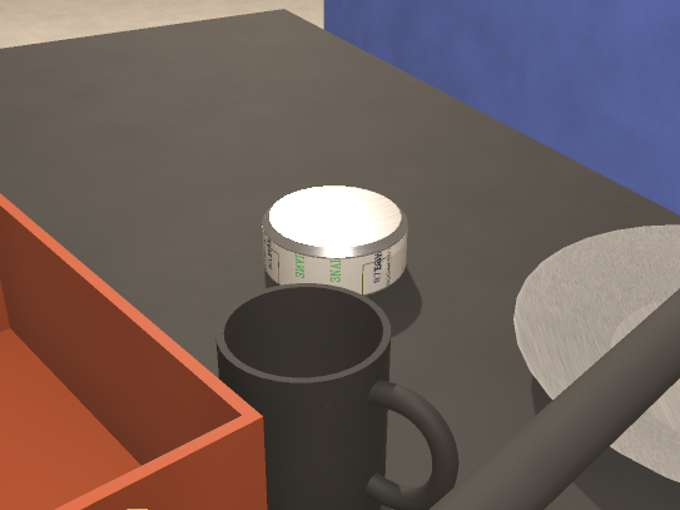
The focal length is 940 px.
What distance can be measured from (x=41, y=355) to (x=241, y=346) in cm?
14.1

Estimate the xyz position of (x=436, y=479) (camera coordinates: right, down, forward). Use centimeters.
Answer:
(3.6, 8.4, 35.1)

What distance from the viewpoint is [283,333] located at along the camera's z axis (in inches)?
15.84

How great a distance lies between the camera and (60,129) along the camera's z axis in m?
0.75

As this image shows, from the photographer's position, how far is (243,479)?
1.073ft

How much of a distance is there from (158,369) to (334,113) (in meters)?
0.45

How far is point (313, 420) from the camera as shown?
34.6 cm

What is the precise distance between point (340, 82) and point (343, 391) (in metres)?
0.55

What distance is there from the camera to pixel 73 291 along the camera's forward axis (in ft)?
1.35

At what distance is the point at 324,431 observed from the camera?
1.148 ft

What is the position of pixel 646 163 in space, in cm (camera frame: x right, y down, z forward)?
(23.9, -7.1, 72.1)

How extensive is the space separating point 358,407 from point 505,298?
0.687 ft

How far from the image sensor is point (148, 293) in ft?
1.78

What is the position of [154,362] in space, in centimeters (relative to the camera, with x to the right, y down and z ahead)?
(-7.1, 4.1, 36.7)

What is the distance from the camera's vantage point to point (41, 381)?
1.537ft

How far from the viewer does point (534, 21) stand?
2.592ft
